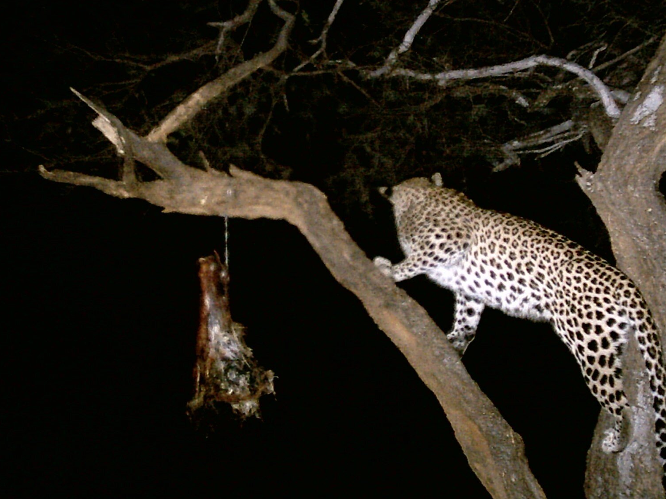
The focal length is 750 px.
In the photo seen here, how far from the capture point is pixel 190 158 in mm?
5131

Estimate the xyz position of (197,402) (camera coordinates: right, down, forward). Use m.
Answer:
(-0.63, 0.71, 3.47)

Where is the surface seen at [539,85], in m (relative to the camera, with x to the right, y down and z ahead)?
(1.47, -1.17, 5.39)

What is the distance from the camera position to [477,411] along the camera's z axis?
3384 mm

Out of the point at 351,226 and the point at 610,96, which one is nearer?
the point at 610,96

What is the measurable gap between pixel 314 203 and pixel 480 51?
2173mm

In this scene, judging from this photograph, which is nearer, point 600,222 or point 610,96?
point 610,96

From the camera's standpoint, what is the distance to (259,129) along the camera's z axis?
558cm

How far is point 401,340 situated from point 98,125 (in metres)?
1.75

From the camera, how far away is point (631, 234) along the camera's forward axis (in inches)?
143

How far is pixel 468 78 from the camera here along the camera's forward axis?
13.8 ft

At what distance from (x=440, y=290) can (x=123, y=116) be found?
4.43 m

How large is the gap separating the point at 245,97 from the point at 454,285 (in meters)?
1.89

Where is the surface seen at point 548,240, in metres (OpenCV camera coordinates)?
(1.09, -0.05, 3.90)

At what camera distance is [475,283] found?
4413 mm

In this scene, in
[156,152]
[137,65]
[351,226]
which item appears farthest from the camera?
[351,226]

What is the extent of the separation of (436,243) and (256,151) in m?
1.34

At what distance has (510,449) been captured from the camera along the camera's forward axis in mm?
3331

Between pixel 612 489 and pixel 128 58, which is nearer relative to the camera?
pixel 612 489

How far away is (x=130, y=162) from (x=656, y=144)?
2393 mm

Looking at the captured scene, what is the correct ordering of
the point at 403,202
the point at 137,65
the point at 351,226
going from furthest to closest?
1. the point at 351,226
2. the point at 403,202
3. the point at 137,65

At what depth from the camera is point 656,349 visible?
11.4 feet

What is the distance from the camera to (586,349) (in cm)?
356
